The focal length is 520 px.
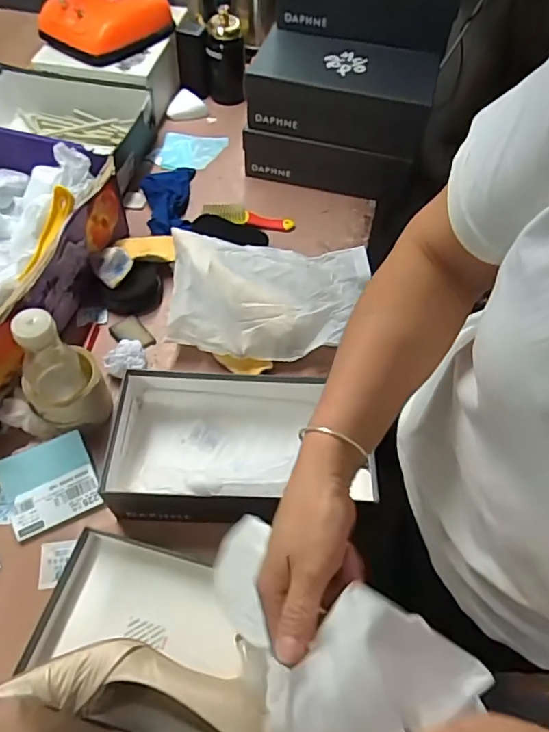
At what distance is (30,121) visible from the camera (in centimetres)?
100.4

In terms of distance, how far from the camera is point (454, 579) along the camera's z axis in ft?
1.48

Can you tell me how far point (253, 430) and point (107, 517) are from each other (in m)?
0.20

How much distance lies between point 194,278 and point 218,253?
61 mm

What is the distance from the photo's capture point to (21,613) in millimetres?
548

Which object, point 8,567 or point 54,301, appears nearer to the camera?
point 8,567

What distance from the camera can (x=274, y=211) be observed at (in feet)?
2.94

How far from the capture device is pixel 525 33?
111.6 cm

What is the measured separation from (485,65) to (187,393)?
3.355 feet

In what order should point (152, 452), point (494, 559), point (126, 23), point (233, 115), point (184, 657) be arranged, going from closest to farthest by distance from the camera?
point (494, 559) < point (184, 657) < point (152, 452) < point (126, 23) < point (233, 115)

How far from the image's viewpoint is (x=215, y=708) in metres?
0.45

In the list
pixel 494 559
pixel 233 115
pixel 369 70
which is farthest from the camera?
pixel 233 115

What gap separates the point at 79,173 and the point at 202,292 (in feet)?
0.80

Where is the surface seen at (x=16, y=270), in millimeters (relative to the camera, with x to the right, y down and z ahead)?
(-342, -126, 683)

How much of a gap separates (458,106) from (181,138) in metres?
0.63

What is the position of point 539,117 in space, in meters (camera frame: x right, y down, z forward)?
(0.133, -0.125, 0.259)

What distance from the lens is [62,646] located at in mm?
517

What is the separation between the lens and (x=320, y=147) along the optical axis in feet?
2.89

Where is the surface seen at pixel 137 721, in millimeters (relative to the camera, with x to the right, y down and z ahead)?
(-129, 337, 489)

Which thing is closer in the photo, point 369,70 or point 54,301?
point 54,301

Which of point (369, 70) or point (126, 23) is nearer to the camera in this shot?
point (369, 70)

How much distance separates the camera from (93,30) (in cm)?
94.7

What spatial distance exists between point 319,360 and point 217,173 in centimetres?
46.5
